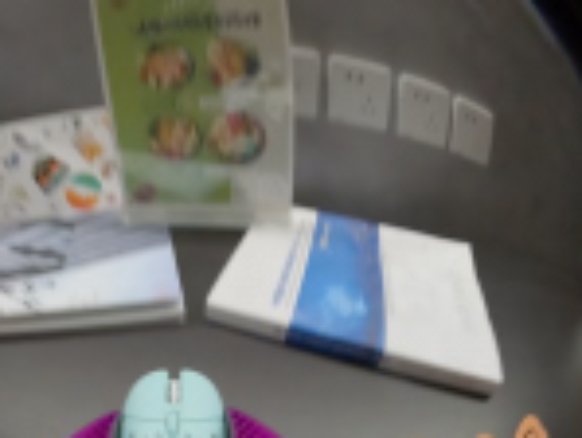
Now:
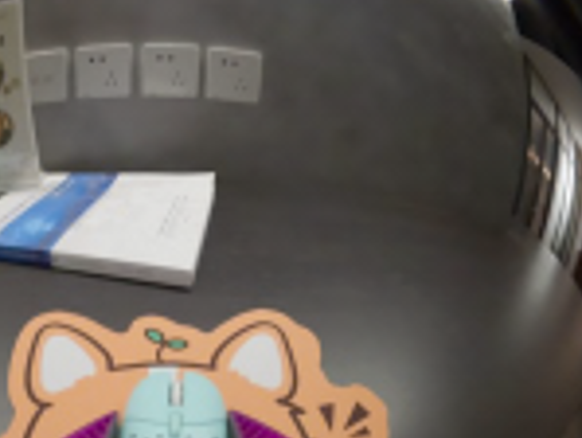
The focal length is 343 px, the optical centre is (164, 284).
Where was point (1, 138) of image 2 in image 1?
[246, 153]
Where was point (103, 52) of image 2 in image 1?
[361, 72]
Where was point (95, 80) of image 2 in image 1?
[351, 102]
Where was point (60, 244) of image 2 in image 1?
[389, 340]
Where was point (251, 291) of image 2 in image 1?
[519, 395]
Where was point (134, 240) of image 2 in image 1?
[452, 339]
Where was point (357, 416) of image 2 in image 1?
out of view
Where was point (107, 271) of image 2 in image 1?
[436, 379]
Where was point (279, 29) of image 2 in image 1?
[501, 92]
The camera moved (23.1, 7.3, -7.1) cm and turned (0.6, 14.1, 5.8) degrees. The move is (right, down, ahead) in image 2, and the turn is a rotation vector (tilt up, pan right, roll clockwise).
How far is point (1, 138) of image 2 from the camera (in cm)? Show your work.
In image 1: (246, 153)
Lens distortion: too large to triangulate
Estimated depth: about 43.6 cm
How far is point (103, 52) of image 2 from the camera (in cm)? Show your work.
In image 1: (361, 72)
Lens distortion: too large to triangulate
Estimated depth: about 43.5 cm
